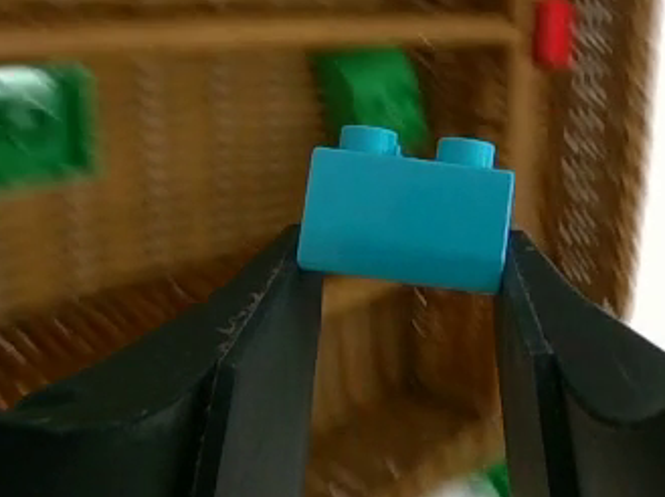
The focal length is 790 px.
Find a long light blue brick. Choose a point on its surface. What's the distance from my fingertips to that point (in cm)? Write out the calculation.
Where the fingertips would meet: pixel (406, 241), depth ≈ 14.9 cm
Long light blue brick: pixel (405, 207), depth ≈ 12.2 cm
Forward = object depth − fingertip depth = 12.2 − 14.9 = -2.7 cm
Right of the fingertips ≈ 0.1 cm
Down from the fingertips ≈ -0.9 cm
Total distance = √(forward² + right² + down²) = √((-2.7)² + 0.1² + (-0.9)²) = 2.8 cm
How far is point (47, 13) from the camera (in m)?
0.222
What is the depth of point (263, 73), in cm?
28.7
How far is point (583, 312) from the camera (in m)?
0.098
